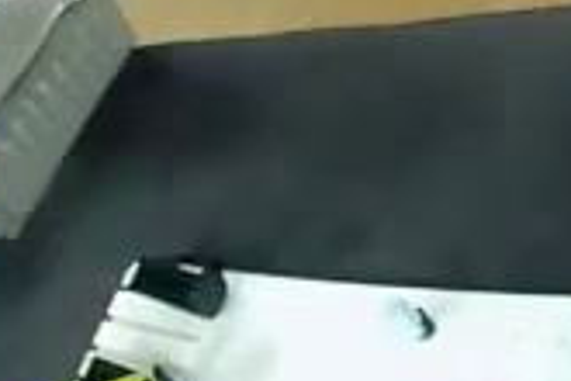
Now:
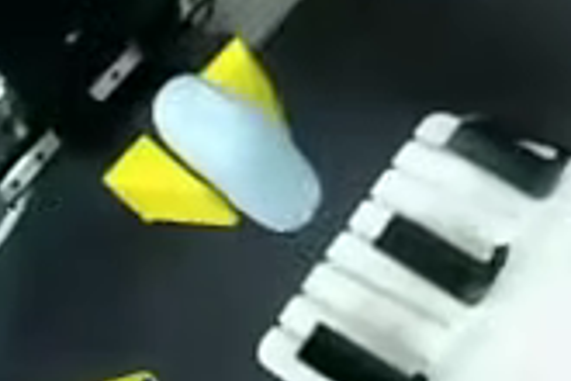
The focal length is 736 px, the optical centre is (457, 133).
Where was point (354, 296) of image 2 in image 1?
out of view
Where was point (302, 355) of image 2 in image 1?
out of view
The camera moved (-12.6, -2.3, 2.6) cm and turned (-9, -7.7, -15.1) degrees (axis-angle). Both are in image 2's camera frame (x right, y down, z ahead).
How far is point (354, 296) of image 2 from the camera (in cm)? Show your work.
Same point in image 1: out of view, so can't triangulate
Depth ≈ 33.9 cm
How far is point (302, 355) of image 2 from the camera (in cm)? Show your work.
Same point in image 1: out of view, so can't triangulate
Depth ≈ 29.9 cm
